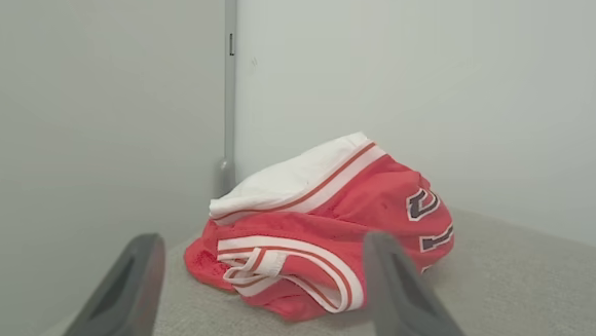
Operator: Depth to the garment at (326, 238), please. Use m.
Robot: About 0.374 metres.
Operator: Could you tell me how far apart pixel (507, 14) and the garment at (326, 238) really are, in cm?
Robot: About 46.2 centimetres apart.
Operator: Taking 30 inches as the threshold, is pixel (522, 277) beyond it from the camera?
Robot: No.
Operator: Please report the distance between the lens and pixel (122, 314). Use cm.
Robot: Somewhere near 8.1 centimetres.
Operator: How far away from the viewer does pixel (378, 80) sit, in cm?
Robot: I'd say 78.4 centimetres.
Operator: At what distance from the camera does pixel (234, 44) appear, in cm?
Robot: That's 88.5 centimetres.
